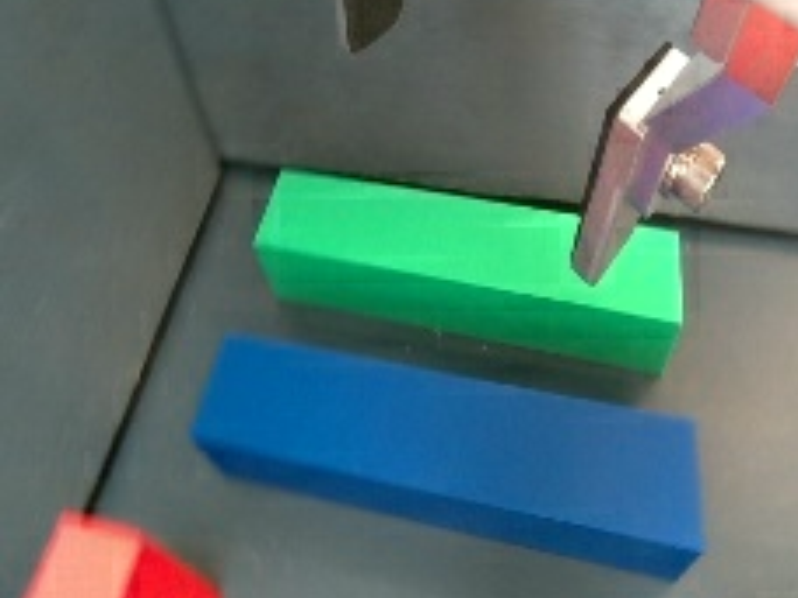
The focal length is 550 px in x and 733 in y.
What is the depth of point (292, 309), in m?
0.291
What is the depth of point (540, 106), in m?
0.296
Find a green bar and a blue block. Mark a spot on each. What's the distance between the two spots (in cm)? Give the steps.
Green bar: pixel (498, 271), depth ≈ 24.9 cm
Blue block: pixel (575, 477), depth ≈ 20.4 cm
Gap across the image ≈ 6.0 cm
Depth gap = 24.9 − 20.4 = 4.5 cm
Distance = √(gap across the image² + depth gap²) = √(6.0² + 4.5²) = 7.5 cm
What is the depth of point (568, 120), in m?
0.294
